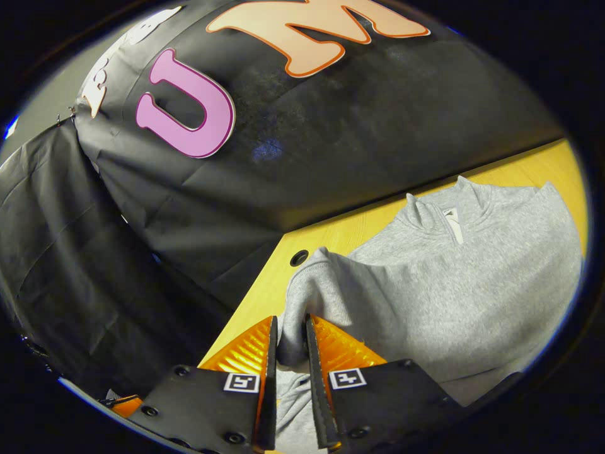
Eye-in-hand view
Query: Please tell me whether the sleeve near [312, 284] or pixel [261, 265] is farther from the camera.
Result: For the sleeve near [312, 284] versus pixel [261, 265], the deeper object is pixel [261, 265].
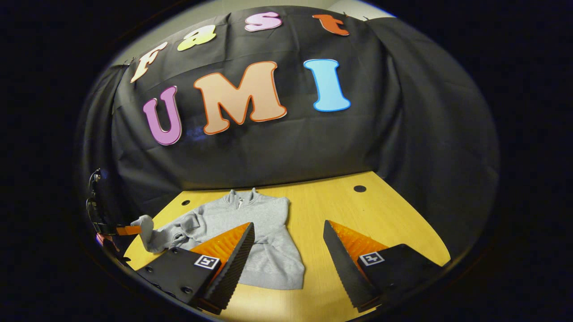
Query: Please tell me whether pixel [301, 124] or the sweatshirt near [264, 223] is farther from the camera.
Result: For pixel [301, 124] versus the sweatshirt near [264, 223], the deeper object is pixel [301, 124].
